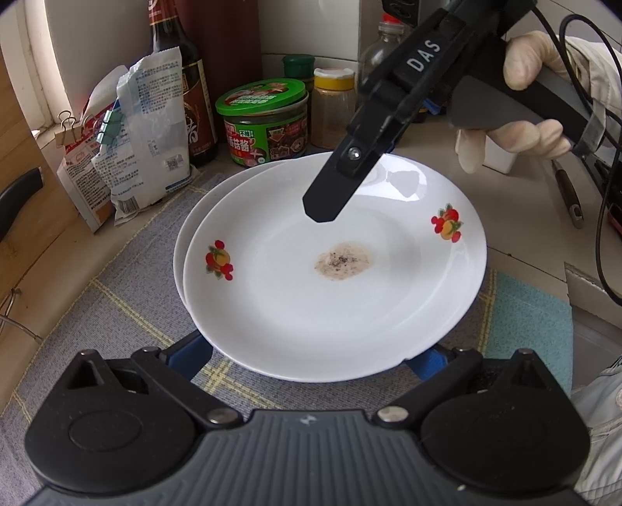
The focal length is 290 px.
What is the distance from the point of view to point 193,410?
0.203 ft

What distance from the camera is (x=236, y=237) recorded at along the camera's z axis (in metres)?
0.189

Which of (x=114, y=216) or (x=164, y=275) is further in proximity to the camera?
(x=114, y=216)

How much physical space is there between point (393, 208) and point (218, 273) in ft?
0.404

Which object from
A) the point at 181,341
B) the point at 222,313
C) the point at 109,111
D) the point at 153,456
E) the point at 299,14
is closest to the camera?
the point at 153,456

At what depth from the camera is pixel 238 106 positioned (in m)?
0.264

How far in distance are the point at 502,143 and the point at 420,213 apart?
0.073 metres

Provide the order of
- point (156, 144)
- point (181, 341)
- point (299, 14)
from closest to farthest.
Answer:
1. point (181, 341)
2. point (156, 144)
3. point (299, 14)

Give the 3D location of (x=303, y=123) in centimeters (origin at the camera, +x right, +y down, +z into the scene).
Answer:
(-0.6, -15.2, 29.9)

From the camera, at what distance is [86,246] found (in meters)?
0.250

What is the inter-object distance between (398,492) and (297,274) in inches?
5.73

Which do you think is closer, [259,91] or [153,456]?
[153,456]

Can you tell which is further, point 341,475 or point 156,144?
point 156,144

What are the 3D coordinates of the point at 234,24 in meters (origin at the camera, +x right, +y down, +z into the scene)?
(-0.091, -0.289, 0.260)

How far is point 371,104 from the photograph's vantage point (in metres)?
0.088

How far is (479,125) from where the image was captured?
0.449 ft

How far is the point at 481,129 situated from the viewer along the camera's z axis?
0.459 feet

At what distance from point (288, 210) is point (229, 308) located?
0.093 metres

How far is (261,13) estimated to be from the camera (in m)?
0.288

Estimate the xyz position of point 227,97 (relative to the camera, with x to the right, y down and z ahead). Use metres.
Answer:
(-0.094, -0.189, 0.290)

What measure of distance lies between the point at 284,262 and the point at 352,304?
0.052 metres

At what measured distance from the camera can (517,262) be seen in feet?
0.749

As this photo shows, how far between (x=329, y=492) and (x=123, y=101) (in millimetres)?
309
